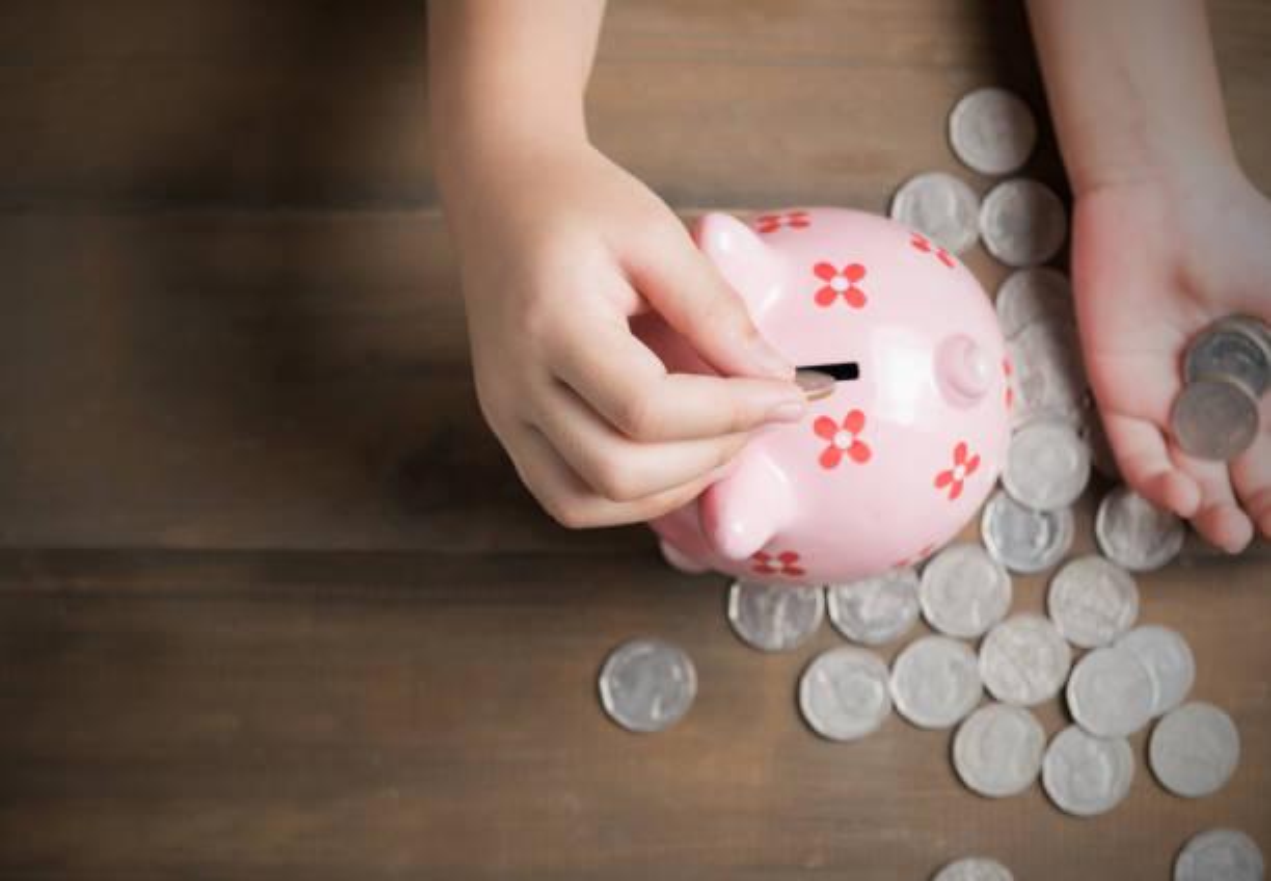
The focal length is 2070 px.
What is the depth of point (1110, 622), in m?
0.545
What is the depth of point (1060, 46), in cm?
54.7
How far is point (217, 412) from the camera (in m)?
0.554
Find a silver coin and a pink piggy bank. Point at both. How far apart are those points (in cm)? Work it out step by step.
Silver coin: at (1047, 372), depth ≈ 54.6 cm
Pink piggy bank: at (869, 416), depth ≈ 45.1 cm
Gap in the image plane ≈ 5.9 cm
Depth gap = 54.6 − 45.1 = 9.5 cm
Straight-line distance = √(gap in the image plane² + depth gap²) = √(5.9² + 9.5²) = 11.2 cm
